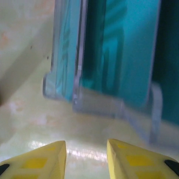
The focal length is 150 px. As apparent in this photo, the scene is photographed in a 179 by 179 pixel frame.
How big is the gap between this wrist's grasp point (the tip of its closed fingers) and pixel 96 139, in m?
0.02

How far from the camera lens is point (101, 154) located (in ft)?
0.37

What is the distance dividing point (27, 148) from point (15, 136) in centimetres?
1.5

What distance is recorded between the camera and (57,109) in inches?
4.59

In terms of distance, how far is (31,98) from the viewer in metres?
0.12

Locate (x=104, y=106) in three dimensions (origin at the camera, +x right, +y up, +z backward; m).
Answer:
(0.012, -0.013, -0.110)

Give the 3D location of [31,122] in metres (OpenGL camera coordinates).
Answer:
(-0.049, -0.028, -0.121)

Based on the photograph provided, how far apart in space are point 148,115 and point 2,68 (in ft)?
0.41

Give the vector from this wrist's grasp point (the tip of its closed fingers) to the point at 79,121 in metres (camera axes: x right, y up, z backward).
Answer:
(-0.006, 0.011, -0.022)

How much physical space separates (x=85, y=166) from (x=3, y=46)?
121 millimetres

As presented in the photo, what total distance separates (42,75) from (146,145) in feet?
0.32

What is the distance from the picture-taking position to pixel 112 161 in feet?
0.25

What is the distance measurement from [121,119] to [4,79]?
10.3 cm

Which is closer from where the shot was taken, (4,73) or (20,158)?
(20,158)

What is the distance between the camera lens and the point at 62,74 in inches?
4.47

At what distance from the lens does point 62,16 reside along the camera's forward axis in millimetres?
110

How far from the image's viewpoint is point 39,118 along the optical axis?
120 millimetres

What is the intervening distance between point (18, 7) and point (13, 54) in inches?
1.52

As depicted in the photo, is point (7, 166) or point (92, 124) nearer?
point (7, 166)

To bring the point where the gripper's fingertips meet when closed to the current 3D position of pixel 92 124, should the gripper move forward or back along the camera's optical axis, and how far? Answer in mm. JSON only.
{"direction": "forward", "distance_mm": 20}

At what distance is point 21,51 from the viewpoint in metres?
0.12

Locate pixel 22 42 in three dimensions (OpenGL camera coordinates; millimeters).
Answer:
(-55, 39, -117)

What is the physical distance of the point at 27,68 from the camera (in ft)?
0.39

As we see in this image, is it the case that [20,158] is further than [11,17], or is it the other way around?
[11,17]

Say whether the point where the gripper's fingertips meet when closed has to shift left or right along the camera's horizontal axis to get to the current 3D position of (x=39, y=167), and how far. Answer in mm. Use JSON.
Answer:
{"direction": "left", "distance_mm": 21}
